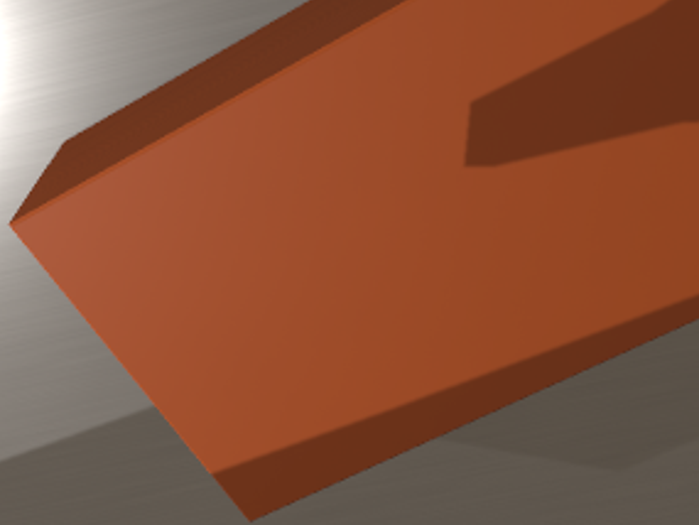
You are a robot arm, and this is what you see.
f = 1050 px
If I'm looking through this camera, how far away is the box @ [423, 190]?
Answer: 21.8cm
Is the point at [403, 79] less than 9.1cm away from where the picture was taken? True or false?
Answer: false
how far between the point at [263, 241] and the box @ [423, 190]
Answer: 3.6cm
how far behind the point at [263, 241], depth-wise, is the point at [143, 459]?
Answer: 9.0cm
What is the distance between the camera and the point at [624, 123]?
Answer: 21.1cm
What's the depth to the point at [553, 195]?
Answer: 21.9cm
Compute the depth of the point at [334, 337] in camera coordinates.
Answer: 23.5cm
